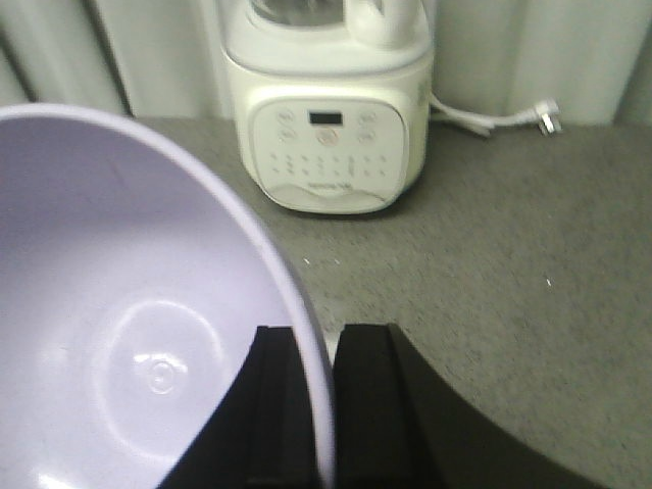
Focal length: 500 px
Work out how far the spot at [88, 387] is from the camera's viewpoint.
16.5 centimetres
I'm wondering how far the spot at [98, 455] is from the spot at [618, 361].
41.2 centimetres
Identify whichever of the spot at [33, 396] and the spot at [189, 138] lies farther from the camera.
The spot at [189, 138]
